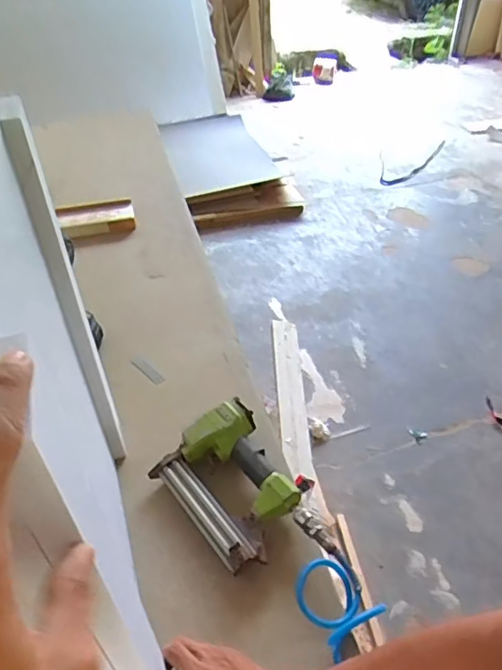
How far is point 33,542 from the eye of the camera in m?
0.24

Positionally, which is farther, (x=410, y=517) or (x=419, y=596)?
(x=410, y=517)

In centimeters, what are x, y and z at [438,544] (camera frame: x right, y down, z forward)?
(52.8, 59.1, 145.6)

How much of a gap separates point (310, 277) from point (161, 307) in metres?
1.48

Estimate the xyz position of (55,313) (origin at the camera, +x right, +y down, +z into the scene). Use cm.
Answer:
(-22.0, -2.4, 60.2)

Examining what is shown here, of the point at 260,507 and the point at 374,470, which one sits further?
the point at 374,470

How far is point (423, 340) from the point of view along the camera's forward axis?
204.7 cm

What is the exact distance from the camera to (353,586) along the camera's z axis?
1.982 ft

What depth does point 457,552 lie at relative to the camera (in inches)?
56.63

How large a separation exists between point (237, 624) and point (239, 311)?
5.580ft

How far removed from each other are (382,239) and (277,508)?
7.186 ft

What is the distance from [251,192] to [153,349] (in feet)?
6.70

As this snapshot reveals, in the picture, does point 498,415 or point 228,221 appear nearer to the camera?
point 498,415

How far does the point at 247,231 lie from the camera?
2.78m

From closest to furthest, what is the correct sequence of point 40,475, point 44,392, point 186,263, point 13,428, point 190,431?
point 13,428, point 40,475, point 44,392, point 190,431, point 186,263

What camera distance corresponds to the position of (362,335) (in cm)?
210.3

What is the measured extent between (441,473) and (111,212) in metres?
1.23

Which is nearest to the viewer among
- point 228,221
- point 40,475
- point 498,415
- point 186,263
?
point 40,475

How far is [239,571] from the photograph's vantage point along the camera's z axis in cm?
64.4

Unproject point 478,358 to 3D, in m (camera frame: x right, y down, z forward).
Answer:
(0.850, 0.089, 1.957)

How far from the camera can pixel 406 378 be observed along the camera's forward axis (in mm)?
1923

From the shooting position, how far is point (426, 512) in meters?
1.53

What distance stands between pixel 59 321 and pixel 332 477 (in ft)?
3.99
